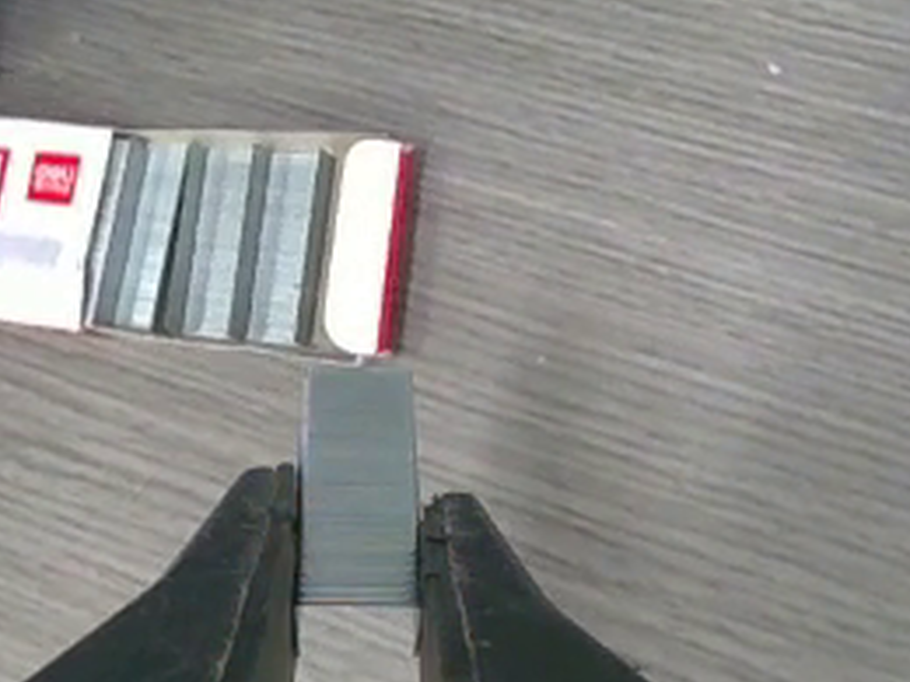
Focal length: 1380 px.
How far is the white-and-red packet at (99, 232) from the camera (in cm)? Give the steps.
Real span ≈ 3.7 cm
Opposite edges: (90, 326), (109, 131)
Apparent span = √((109 - 90)² + (326 - 131)²) = 196 px
Depth = focal length · real span / apparent span = 1380 · 3.7 / 196 = 26.1 cm
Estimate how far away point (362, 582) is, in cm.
12.9
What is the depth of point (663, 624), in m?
0.23
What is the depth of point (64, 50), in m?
0.27
